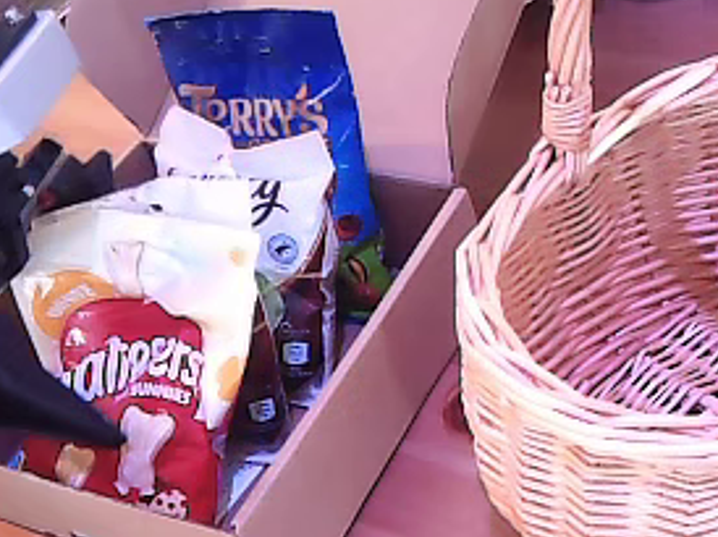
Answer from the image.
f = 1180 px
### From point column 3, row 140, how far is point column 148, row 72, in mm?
220

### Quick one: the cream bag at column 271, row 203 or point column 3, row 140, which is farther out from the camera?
cream bag at column 271, row 203

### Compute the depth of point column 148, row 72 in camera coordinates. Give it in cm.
66.4

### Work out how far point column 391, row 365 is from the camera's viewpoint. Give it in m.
0.520

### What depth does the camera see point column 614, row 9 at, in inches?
29.0

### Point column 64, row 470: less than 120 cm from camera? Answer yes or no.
Yes

